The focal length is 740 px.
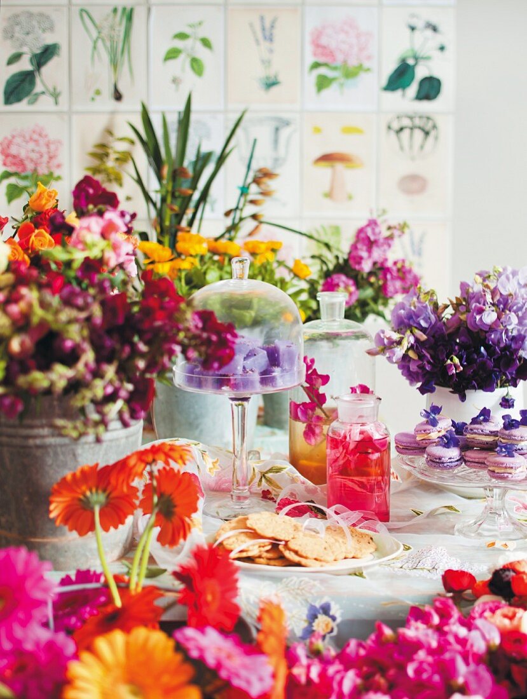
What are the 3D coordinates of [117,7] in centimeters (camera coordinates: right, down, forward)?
(-59, -138, 299)

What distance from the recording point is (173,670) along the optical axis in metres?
0.57

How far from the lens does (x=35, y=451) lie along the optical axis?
0.81m

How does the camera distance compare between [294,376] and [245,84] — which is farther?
[245,84]

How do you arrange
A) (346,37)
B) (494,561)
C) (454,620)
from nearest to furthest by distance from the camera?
(454,620) < (494,561) < (346,37)

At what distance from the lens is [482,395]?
1.20m

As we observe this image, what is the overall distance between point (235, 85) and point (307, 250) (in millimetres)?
739

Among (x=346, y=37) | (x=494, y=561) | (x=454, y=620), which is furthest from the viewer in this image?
(x=346, y=37)

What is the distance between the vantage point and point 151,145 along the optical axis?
2.08m

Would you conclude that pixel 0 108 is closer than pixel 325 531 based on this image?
No

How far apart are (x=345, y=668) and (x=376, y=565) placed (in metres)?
0.24

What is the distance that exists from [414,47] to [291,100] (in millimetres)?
547

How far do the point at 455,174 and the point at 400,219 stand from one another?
301mm

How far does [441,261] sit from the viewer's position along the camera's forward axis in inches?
124

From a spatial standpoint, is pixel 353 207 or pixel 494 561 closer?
pixel 494 561

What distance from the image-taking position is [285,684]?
0.69 m

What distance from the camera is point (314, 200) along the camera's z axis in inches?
122

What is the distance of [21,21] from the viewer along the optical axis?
3.04 m

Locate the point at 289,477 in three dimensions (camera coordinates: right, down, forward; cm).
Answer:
(4, 21, 123)

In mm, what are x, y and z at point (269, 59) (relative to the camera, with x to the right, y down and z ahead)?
(26, -1195, 3049)

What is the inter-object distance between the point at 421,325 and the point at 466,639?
59 cm

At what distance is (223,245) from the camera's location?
5.47 ft

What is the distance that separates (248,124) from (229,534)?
2.44 metres
